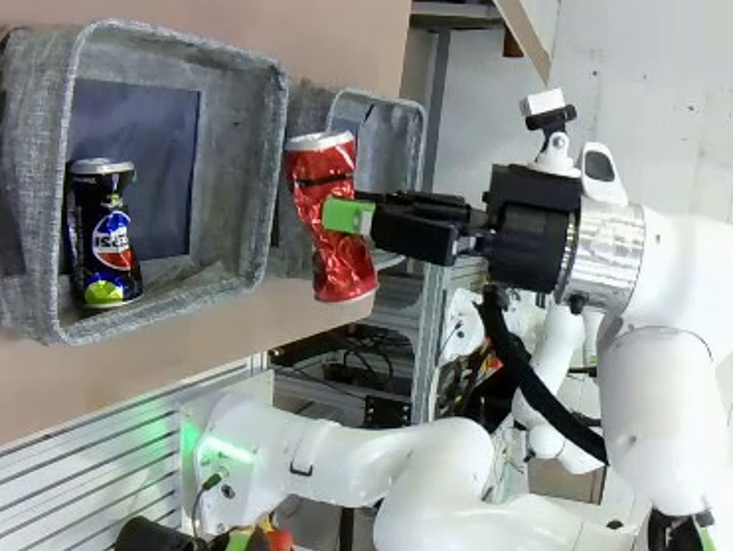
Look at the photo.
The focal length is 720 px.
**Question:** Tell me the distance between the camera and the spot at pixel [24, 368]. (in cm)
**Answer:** Roughly 52.1 cm.

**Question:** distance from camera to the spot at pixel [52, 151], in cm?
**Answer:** Roughly 41.8 cm.

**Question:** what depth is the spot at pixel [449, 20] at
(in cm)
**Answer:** Roughly 322.1 cm.

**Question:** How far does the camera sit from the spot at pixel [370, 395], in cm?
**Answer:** Roughly 218.4 cm.

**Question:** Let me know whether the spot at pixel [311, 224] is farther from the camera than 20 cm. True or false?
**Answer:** True.

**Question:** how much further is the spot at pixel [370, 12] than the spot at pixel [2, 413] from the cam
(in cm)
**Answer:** Roughly 45.9 cm.

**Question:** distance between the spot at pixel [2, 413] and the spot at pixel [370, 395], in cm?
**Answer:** Roughly 172.9 cm.

